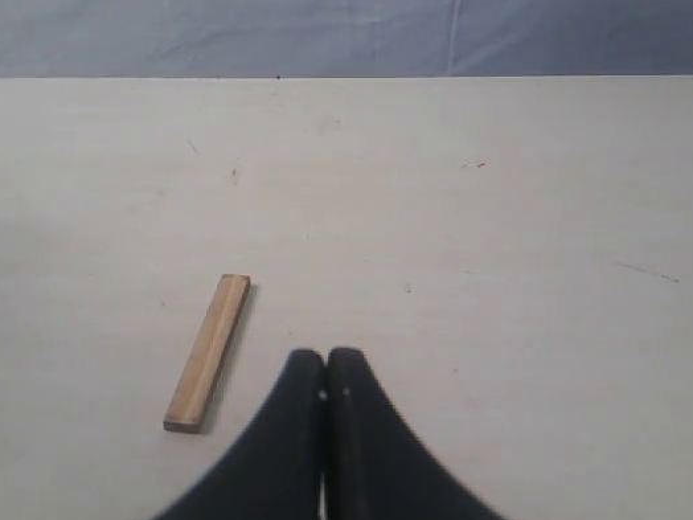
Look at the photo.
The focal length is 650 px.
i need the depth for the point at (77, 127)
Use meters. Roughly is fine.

0.58 meters

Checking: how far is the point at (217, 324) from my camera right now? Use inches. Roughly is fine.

15 inches

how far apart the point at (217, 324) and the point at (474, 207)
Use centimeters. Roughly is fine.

22 centimeters

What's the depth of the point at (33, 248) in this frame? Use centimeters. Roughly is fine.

44 centimeters

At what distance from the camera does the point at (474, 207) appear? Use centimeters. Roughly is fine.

50 centimeters

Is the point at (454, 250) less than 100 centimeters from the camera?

yes

